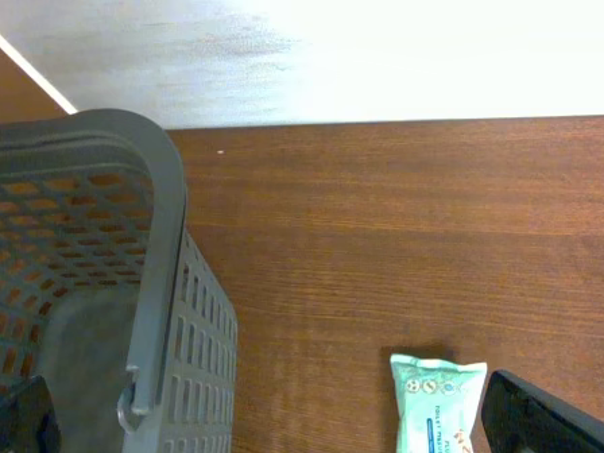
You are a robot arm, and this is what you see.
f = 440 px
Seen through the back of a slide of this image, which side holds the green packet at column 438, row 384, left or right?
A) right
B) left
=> B
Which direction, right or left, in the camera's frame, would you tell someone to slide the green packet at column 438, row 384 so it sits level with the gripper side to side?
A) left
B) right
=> A
